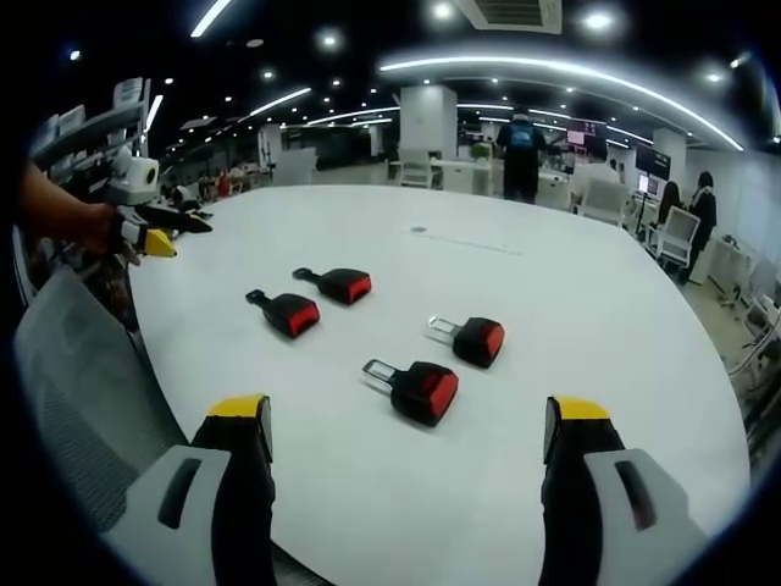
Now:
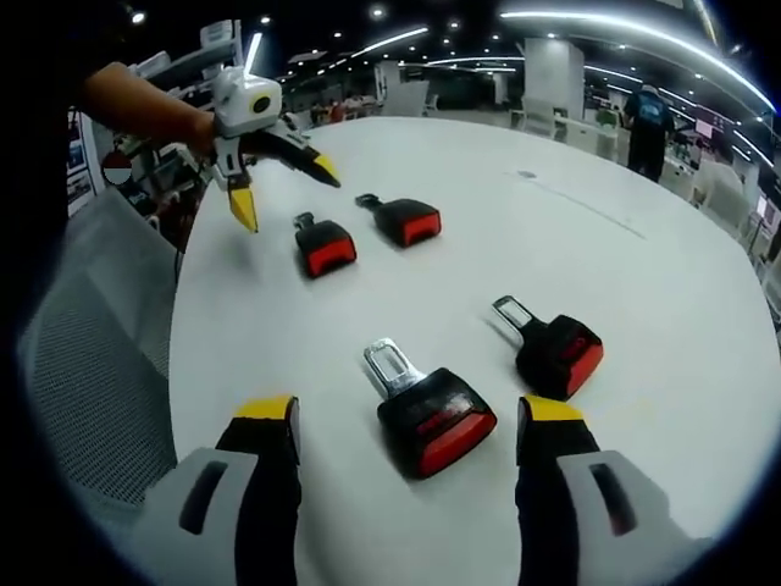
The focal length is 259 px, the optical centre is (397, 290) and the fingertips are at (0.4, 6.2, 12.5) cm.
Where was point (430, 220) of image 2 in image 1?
[364, 281]
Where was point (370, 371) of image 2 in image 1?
[369, 382]
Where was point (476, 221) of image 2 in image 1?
[392, 276]
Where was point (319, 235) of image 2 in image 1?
[288, 304]
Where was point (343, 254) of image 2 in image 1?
[311, 316]
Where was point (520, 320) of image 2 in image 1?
[447, 329]
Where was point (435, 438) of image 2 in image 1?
[433, 392]
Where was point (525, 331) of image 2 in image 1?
[452, 333]
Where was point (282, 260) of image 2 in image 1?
[258, 331]
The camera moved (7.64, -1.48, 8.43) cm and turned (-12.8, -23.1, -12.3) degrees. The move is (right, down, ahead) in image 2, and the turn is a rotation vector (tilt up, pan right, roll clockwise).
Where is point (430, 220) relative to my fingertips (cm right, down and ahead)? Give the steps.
In image 1: (364, 281)
Lens distortion: small
Without the rotation = (364, 281) rotated by (12.8, 23.1, 12.3) degrees = (480, 224)
Shift in x = 480 − 430 = 50 px
Pixels from centre = 480 − 397 = 83 px
Depth = (focal length × move right − pixels from centre × move ahead) / shift = (259 × 7.64 − 83 × 8.43) / 50 = (1978.76 − 699.69) / 50 = 1279.07 / 50 = 25.6 cm
Right of the camera ≈ 3.3 cm
Down from the camera ≈ -7.2 cm
Offset = (right, down, depth) − fingertips = (3.3, -7.2, 25.6) − (0.4, 6.2, 12.5) = (2.9, -13.4, 13.1) cm
Would closing now pinch that exact spot? no
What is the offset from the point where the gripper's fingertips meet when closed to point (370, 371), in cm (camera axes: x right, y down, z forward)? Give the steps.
In image 1: (369, 382)
Lens distortion: small
Without the rotation = (369, 382) rotated by (12.8, 23.1, 12.3) degrees = (461, 325)
Shift in x = 461 − 370 = 91 px
Pixels from centre = 461 − 397 = 64 px
Depth = (focal length × move right − pixels from centre × move ahead) / shift = (259 × 7.64 − 64 × 8.43) / 91 = (1978.76 − 539.52) / 91 = 1439.24 / 91 = 15.8 cm
Right of the camera ≈ -1.7 cm
Down from the camera ≈ 5.1 cm
Offset = (right, down, depth) − fingertips = (-1.7, 5.1, 15.8) − (0.4, 6.2, 12.5) = (-2.1, -1.1, 3.3) cm
Would closing now pinch that exact spot? no
